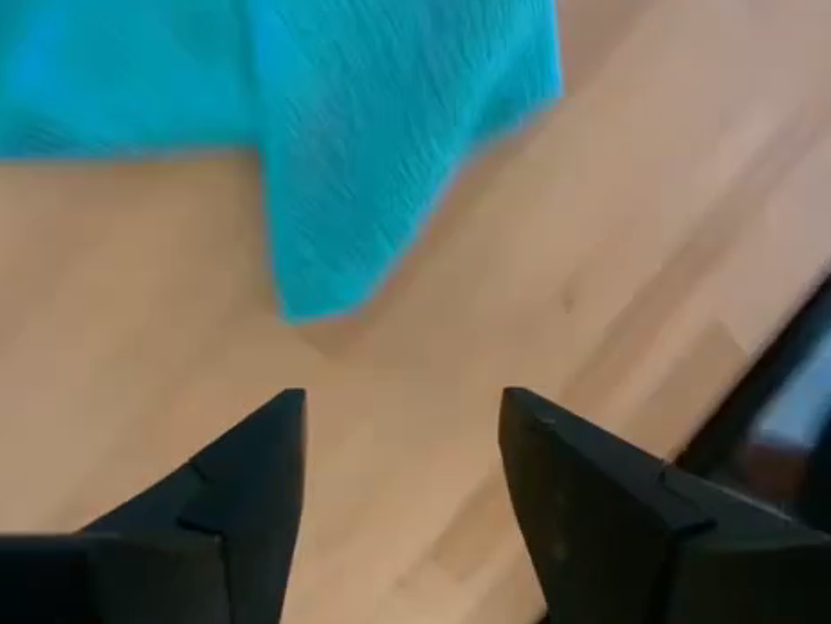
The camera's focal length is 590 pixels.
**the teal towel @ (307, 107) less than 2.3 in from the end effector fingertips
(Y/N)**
N

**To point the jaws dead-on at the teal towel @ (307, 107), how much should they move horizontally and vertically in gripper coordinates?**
0.9 in left; 2.1 in up

